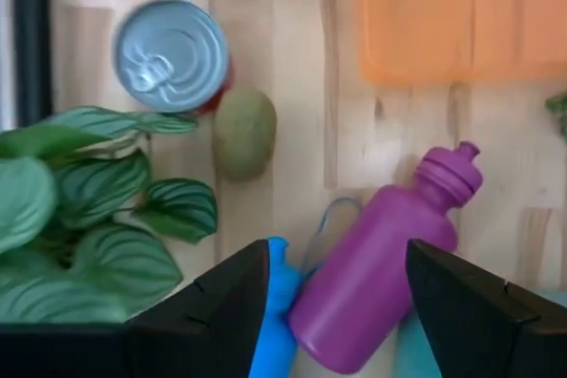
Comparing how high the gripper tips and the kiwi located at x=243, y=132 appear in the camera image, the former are lower.
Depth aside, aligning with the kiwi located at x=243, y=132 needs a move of 5.9 centimetres left and 1.1 centimetres up.
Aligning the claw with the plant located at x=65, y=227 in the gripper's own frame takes 14.4 centimetres left and 2.6 centimetres down.
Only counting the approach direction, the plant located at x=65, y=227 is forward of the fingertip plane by 6.9 centimetres.
